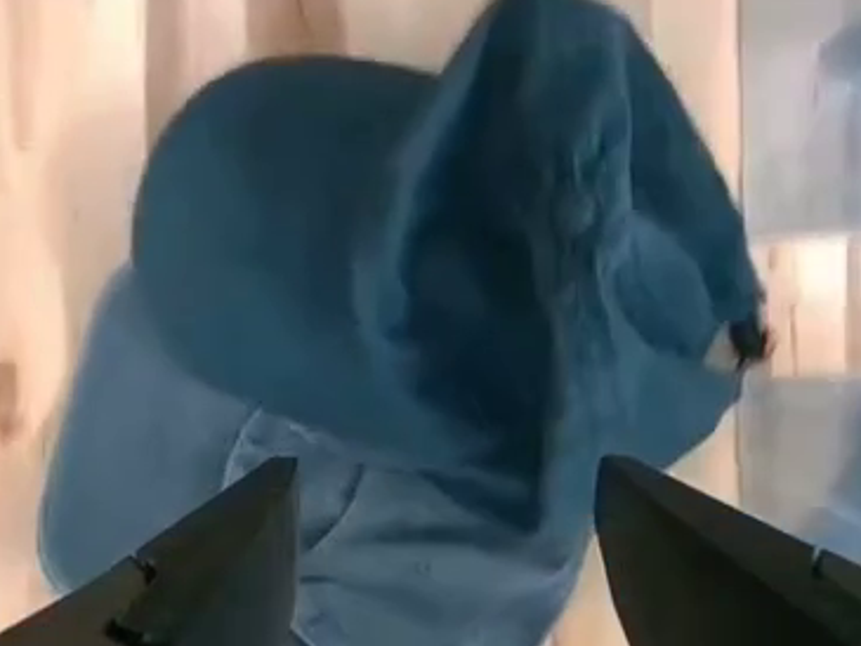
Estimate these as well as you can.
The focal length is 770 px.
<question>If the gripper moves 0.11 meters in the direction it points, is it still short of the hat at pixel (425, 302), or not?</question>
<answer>yes</answer>
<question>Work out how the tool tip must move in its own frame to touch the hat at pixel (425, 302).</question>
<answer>right: 0.002 meters, down: 0.027 meters, forward: 0.179 meters</answer>
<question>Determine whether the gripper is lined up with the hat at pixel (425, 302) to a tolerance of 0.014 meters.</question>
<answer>no</answer>
